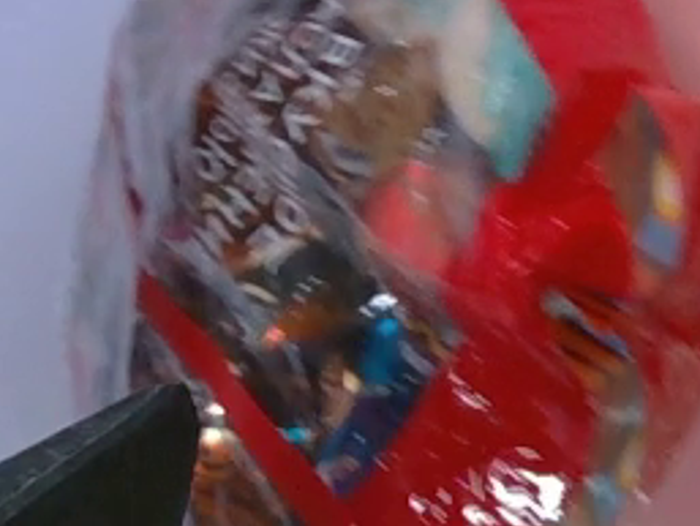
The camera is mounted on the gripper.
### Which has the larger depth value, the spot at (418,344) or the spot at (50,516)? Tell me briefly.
The spot at (418,344), by depth.

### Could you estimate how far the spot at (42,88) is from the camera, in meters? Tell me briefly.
It's 0.424 meters away.

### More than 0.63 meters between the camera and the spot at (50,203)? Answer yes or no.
no

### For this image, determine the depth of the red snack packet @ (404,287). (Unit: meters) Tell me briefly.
Roughly 0.159 meters from the viewpoint.

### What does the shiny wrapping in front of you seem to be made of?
It seems to be made of thin, glossy plastic.

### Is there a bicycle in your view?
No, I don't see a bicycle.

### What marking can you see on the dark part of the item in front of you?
There is pale, blurry lettering printed across it.

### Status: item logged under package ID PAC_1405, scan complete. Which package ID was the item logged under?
The item was logged under package ID PAC_1405.

